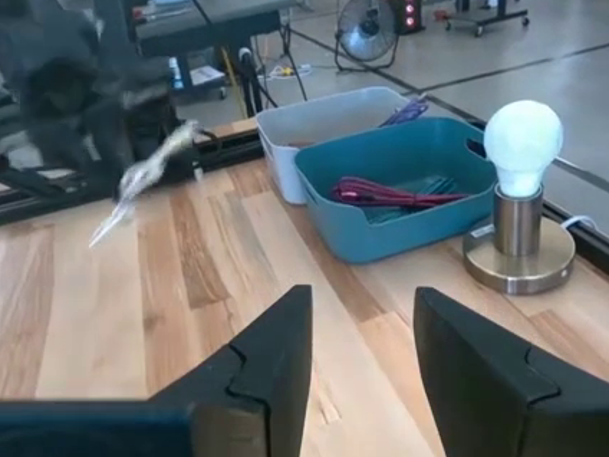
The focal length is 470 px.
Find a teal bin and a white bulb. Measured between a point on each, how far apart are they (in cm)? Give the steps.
Teal bin: pixel (412, 153), depth: about 55.9 cm
White bulb: pixel (524, 134), depth: about 35.3 cm
Offset in the image plane: about 4.7 cm
Depth offset = 55.9 - 35.3 = 20.6 cm
Distance = sqrt(offset in the image plane^2 + depth offset^2) = sqrt(4.7^2 + 20.6^2) = 21.1 cm
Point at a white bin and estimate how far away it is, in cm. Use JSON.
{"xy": [323, 119], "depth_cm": 65.6}
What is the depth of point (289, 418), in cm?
7.4
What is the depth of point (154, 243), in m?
0.538
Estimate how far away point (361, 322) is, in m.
0.400
